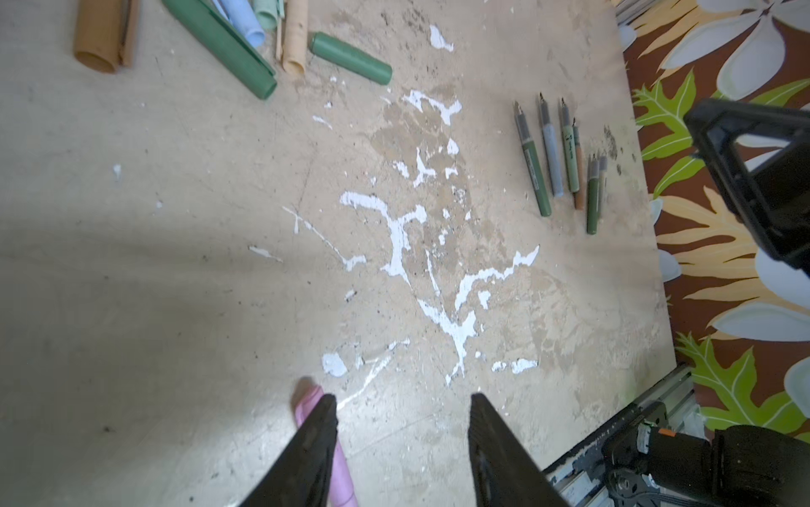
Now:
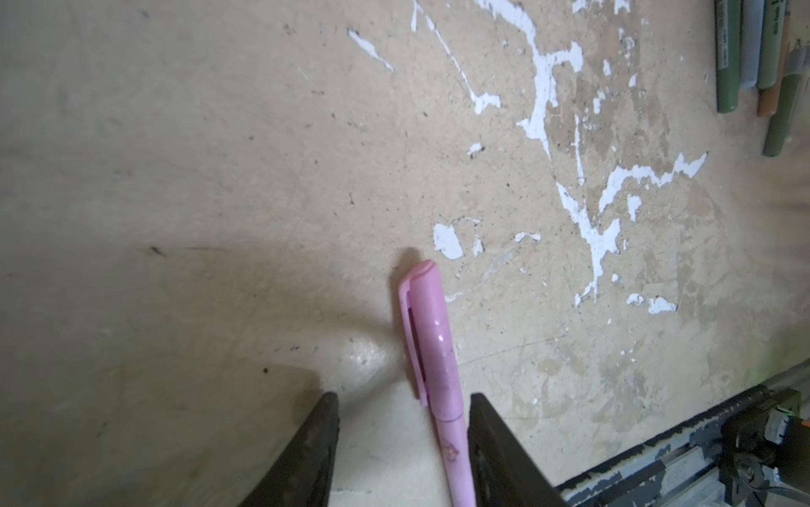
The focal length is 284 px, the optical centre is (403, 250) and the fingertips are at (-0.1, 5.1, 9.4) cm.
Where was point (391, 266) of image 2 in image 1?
[290, 394]
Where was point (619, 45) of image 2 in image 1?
[454, 196]
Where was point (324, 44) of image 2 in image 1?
[231, 260]
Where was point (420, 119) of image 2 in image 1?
[305, 287]
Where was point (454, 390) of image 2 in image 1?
[343, 479]
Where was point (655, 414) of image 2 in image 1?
[537, 453]
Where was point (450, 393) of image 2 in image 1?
[339, 483]
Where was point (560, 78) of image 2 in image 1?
[410, 230]
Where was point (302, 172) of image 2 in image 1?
[217, 346]
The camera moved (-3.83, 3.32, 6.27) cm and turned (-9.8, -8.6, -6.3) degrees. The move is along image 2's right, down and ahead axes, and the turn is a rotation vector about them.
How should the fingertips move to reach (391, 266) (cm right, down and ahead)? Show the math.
Same point in image 1: (290, 394)
Lens distortion: small
Corrected for the turn = (290, 394) rotated by (9.8, 8.6, 6.3) degrees = (332, 323)
Disparity in x = 332 - 391 = -59 px
Pixels from centre = 332 - 403 = -71 px
Depth = (focal length · move right - pixels from centre · move ahead) / disparity = (284 · (-3.83) - (-71) · 6.27) / (-59) = (-1087.72 - (-445.17)) / (-59) = -642.55 / (-59) = 10.9 cm
Right of the camera = (x - centre x) · depth / focal length = (391 - 403) · 10.9 / 284 = -0.5 cm
Down from the camera = (y - centre y) · depth / focal length = (266 - 250) · 10.9 / 284 = 0.6 cm
Offset = (right, down, depth) - fingertips = (-0.5, 0.6, 10.9) - (-0.1, 5.1, 9.4) = (-0.4, -4.5, 1.5) cm
Between the fingers? no
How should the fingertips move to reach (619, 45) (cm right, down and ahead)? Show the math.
Same point in image 1: (454, 196)
Lens distortion: small
Corrected for the turn = (454, 196) rotated by (9.8, 8.6, 6.3) degrees = (512, 149)
Disparity in x = 512 - 619 = -107 px
Pixels from centre = 512 - 403 = 109 px
Depth = (focal length · move right - pixels from centre · move ahead) / disparity = (284 · (-3.83) - 109 · 6.27) / (-107) = (-1087.72 - 683.43) / (-107) = -1771.15 / (-107) = 16.6 cm
Right of the camera ≈ 12.7 cm
Down from the camera ≈ -11.2 cm
Offset = (right, down, depth) - fingertips = (12.7, -11.2, 16.6) - (-0.1, 5.1, 9.4) = (12.8, -16.3, 7.2) cm
Between the fingers? no
